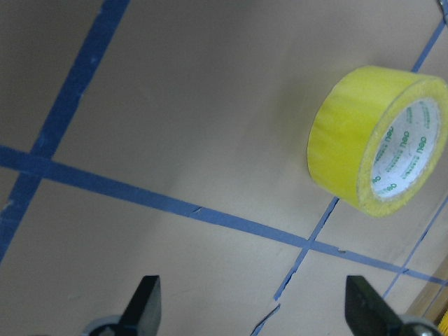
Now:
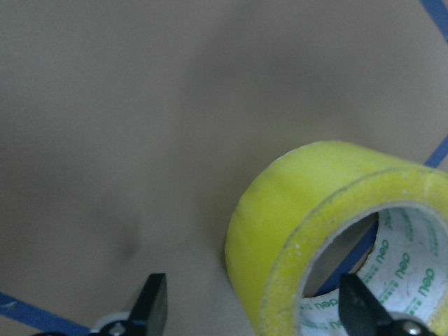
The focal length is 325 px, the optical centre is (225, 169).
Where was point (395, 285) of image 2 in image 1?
[401, 152]
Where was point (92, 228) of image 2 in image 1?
[242, 152]
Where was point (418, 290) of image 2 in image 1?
[416, 151]
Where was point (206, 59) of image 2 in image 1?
[303, 23]
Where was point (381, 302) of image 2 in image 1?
[393, 164]
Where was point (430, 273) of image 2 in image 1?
[423, 139]
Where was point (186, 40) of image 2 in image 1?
[293, 12]
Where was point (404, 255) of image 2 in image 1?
[405, 132]
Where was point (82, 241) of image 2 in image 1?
[236, 162]
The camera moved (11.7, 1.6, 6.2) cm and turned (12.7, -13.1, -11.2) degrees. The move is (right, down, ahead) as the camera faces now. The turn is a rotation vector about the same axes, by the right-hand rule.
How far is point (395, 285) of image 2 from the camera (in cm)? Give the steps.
Same point in image 1: (401, 152)
Lens distortion: small
With the camera's turn undone = (401, 152) rotated by (-12.7, 13.1, 11.2) degrees = (512, 278)
Disparity in x = 512 − 395 = 117 px
Pixels from centre = 512 − 225 = 287 px
Depth = (focal length × move right − pixels from centre × move ahead) / disparity = (325 × 11.7 − 287 × 6.2) / 117 = (3802.5 − 1779.4) / 117 = 2023.1 / 117 = 17.3 cm
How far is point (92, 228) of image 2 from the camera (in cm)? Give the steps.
Same point in image 1: (242, 152)
Lens distortion: small
With the camera's turn undone = (242, 152) rotated by (-12.7, 13.1, 11.2) degrees = (315, 237)
Disparity in x = 315 − 92 = 223 px
Pixels from centre = 315 − 225 = 90 px
Depth = (focal length × move right − pixels from centre × move ahead) / disparity = (325 × 11.7 − 90 × 6.2) / 223 = (3802.5 − 558) / 223 = 3244.5 / 223 = 14.5 cm
